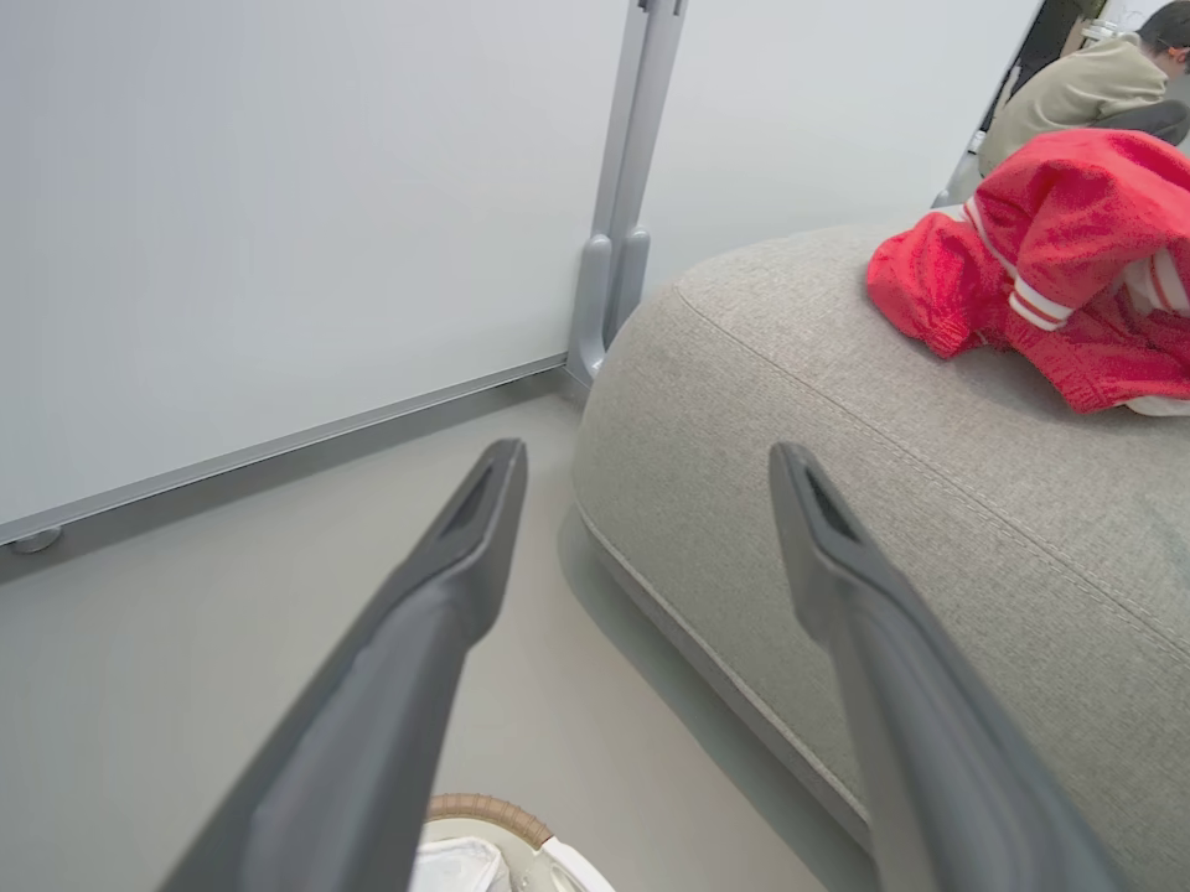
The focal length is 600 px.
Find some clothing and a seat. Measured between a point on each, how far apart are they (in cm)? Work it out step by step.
Clothing: pixel (1101, 265), depth ≈ 28.4 cm
Seat: pixel (952, 559), depth ≈ 30.8 cm
Difference in the image plane ≈ 15.8 cm
Depth difference = 30.8 − 28.4 = 2.4 cm
Straight-line distance = √(difference in the image plane² + depth difference²) = √(15.8² + 2.4²) = 16.0 cm
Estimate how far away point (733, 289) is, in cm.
42.1
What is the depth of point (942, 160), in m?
1.208
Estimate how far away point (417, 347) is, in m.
0.611
